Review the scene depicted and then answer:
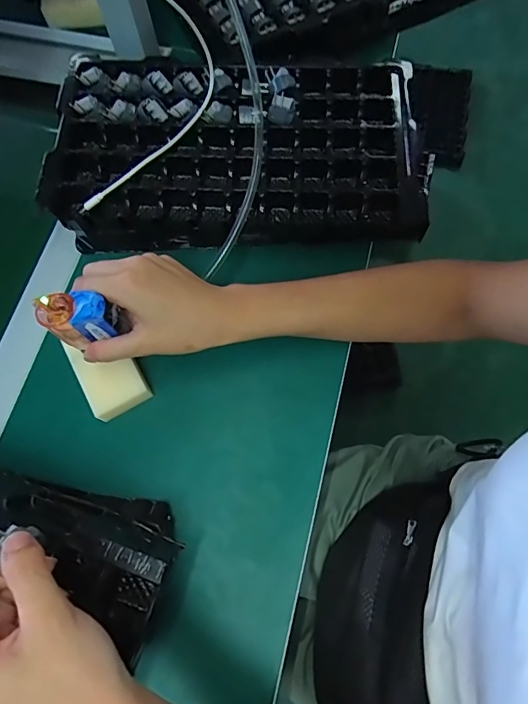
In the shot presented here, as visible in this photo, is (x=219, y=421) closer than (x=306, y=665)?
Yes

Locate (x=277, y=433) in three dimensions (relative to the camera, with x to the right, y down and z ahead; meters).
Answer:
(0.012, 0.074, 0.402)

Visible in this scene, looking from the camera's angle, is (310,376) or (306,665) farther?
(306,665)

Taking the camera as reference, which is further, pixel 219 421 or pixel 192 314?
pixel 219 421

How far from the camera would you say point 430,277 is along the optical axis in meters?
0.38

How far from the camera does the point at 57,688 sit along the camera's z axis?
0.731ft

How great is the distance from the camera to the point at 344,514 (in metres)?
0.48

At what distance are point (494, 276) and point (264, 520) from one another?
28.5cm

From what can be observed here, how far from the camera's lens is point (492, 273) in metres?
0.37

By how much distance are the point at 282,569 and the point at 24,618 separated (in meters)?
0.21

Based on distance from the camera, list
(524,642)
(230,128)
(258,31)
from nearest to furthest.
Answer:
1. (524,642)
2. (230,128)
3. (258,31)

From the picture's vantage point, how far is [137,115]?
451mm

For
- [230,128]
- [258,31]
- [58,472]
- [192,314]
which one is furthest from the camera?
[258,31]

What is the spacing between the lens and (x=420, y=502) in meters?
0.43

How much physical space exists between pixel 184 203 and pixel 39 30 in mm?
376

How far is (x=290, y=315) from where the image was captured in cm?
37.4

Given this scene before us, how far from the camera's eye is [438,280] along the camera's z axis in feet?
1.26

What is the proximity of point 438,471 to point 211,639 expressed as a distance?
11.15 inches

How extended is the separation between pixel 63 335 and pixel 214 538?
0.21 meters

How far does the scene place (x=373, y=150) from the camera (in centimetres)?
45.0

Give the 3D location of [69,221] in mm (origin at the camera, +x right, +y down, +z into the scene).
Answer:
(-185, -125, 419)

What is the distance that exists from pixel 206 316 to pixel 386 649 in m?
0.33

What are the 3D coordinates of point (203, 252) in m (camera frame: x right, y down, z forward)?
(-0.063, -0.105, 0.462)
